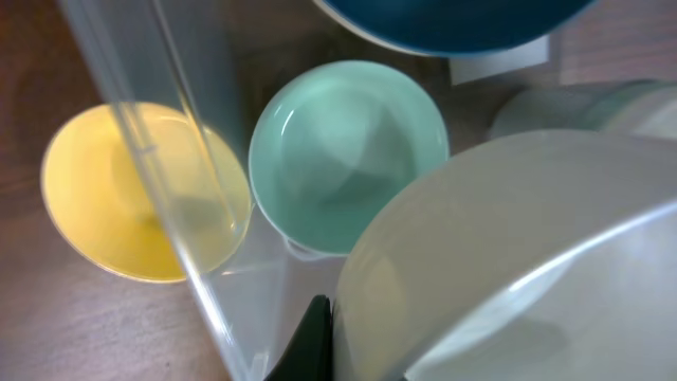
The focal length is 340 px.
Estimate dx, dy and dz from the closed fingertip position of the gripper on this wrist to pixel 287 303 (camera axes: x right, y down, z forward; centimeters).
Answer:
(-4.6, 6.6, 21.0)

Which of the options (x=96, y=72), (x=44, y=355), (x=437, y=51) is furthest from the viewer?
(x=44, y=355)

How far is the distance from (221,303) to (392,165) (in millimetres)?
189

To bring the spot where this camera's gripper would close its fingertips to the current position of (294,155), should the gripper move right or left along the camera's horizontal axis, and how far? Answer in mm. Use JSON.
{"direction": "left", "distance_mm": 31}

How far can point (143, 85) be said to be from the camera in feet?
0.750

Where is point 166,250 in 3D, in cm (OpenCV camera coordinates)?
(-12.9, 4.4, 25.4)

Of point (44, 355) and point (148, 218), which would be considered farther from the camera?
point (44, 355)

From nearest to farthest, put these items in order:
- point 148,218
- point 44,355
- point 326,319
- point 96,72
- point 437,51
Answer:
point 326,319 < point 437,51 < point 96,72 < point 148,218 < point 44,355

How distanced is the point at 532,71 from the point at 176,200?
11.12 inches

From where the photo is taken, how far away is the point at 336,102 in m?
0.236

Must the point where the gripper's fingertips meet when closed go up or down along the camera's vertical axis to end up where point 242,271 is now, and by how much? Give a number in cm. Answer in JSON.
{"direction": "down", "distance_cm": 3.4}

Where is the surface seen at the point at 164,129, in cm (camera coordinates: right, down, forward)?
(-12.3, -4.3, 24.0)

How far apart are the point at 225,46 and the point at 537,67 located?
22.1 centimetres

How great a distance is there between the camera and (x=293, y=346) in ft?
0.214

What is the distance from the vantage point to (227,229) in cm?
27.2

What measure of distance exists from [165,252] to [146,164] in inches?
2.58

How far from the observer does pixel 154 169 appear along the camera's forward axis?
0.820 ft

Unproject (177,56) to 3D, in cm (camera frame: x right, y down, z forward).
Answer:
(-10.7, -8.9, 22.5)

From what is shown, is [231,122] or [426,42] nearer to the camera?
[426,42]

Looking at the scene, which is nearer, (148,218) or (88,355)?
(148,218)

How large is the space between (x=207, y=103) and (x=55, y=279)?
0.641 feet

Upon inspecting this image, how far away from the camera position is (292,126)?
237mm

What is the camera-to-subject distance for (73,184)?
216 mm

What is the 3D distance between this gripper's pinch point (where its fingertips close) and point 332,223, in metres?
0.152

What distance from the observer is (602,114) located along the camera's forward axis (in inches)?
6.46

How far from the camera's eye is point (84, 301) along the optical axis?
0.931 ft

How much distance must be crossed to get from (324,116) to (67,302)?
0.263 metres
